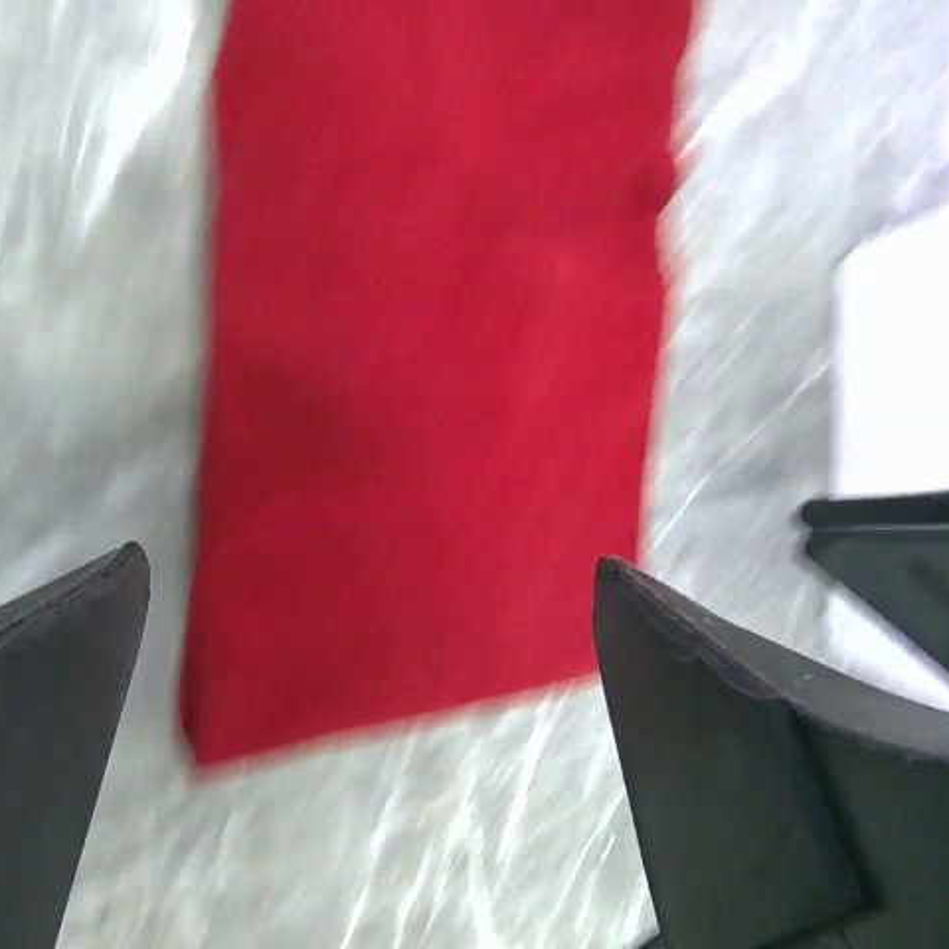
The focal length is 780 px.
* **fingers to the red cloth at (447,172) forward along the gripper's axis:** 21 centimetres
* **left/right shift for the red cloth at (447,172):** 2 centimetres right
